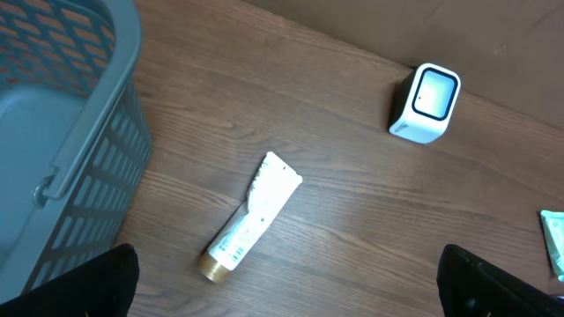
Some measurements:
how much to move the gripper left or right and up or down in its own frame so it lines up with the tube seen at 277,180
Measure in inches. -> 0.4 in to the left, then 6.4 in down
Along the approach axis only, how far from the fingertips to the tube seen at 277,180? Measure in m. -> 0.331 m
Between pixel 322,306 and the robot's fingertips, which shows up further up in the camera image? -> the robot's fingertips
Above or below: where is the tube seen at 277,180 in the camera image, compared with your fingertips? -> above
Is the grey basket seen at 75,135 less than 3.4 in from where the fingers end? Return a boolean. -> false
